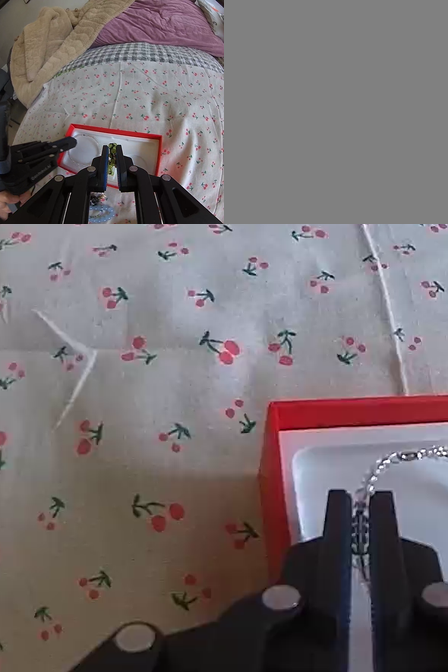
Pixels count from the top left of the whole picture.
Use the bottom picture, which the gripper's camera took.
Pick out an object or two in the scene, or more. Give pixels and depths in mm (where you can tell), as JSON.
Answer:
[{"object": "red box", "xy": [275, 511]}, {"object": "cherry-print sheet", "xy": [150, 253], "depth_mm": 206}]

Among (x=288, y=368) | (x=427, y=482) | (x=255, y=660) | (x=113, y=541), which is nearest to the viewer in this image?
(x=255, y=660)

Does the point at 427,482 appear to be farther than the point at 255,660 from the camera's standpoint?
Yes

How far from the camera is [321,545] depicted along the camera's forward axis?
0.097 meters

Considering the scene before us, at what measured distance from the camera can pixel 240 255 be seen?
210mm

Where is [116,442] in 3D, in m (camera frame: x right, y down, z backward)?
(-0.041, -0.001, -0.175)

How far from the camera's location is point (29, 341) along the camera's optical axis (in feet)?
0.636

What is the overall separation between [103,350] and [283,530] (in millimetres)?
114

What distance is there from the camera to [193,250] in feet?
0.686

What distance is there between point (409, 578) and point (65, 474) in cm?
13.2

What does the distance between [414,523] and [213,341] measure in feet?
0.361

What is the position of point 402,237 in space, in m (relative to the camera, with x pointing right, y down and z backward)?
(0.093, -0.115, -0.222)

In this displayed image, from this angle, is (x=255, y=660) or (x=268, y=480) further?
(x=268, y=480)

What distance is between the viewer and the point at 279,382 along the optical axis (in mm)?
193

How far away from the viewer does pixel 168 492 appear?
0.168 meters

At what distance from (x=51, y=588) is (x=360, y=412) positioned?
0.124m

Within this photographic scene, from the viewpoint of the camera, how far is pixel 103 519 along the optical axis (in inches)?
6.48

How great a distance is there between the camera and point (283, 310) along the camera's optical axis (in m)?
0.203
